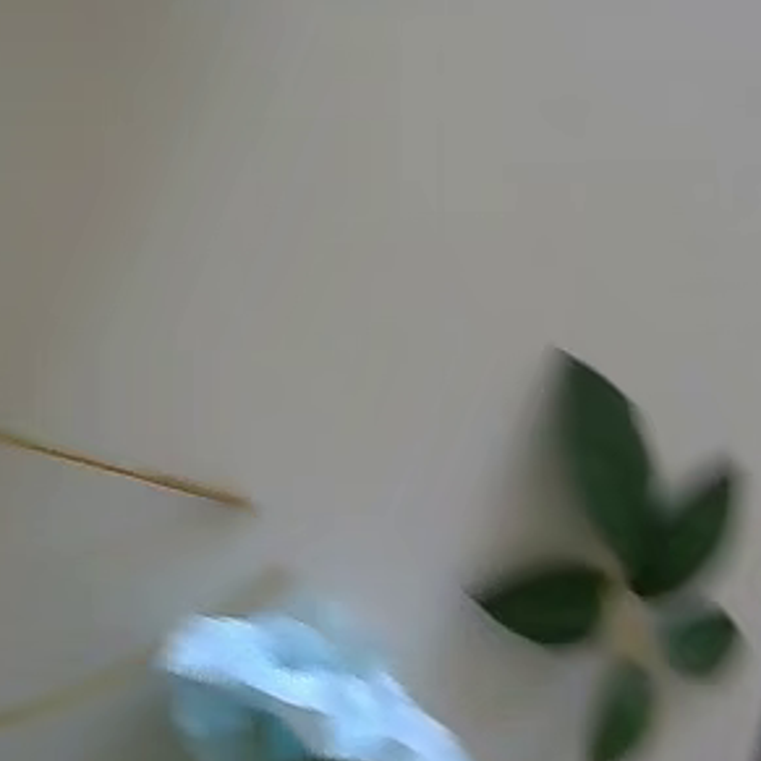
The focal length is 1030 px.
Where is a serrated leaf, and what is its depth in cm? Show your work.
Location: (534, 602)
Edge pixels: (542, 566), (542, 644)
Apparent span = 644 - 566 = 78 px
True span ≈ 2.8 cm
Distance = focal length × true span / apparent span = 1030 × 2.8 / 78 = 37.0 cm
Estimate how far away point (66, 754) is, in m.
0.342
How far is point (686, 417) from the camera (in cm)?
36.6
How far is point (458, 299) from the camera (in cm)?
33.0
